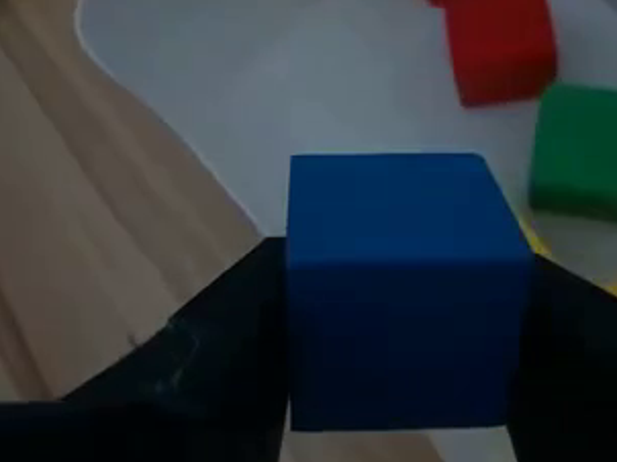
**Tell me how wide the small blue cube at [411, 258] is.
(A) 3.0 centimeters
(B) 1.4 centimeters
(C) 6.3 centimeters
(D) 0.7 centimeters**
(A)

